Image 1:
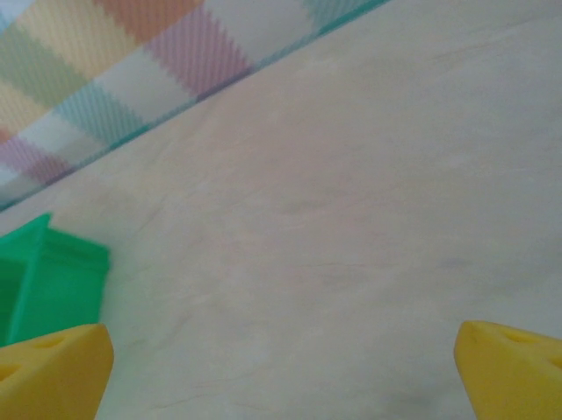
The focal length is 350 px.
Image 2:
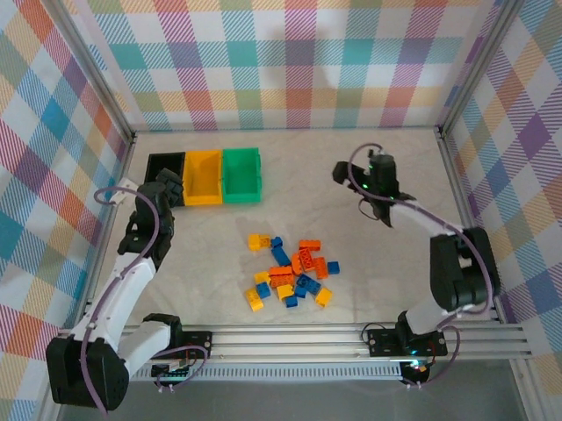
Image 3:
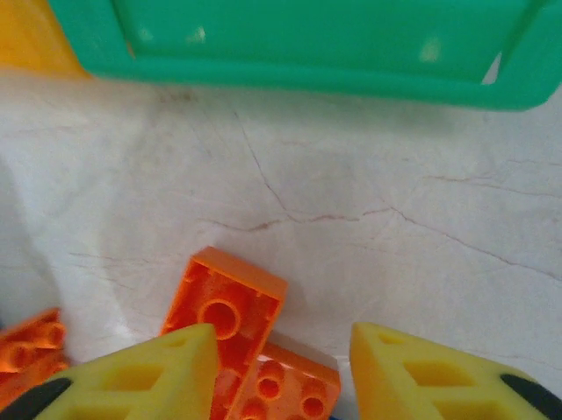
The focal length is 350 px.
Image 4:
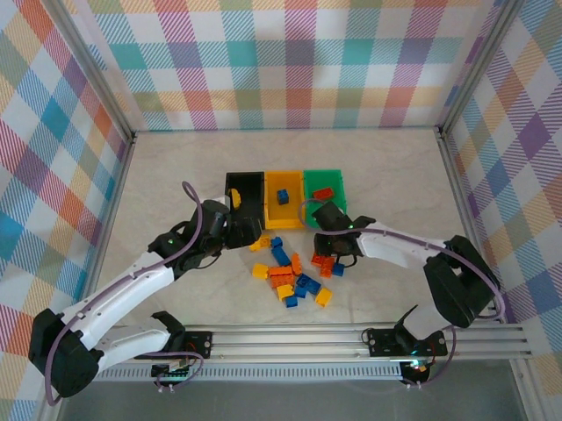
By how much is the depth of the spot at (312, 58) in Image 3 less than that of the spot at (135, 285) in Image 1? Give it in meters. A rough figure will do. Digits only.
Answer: 0.26
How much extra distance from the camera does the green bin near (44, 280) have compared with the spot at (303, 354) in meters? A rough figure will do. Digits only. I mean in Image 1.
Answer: 0.08
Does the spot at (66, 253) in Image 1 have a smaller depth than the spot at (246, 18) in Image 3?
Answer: Nope.
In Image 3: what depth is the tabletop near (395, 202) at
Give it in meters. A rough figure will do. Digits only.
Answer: 0.12
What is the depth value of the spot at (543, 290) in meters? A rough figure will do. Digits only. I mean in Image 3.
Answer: 0.12
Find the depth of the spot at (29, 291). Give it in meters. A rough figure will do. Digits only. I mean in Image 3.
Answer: 0.14
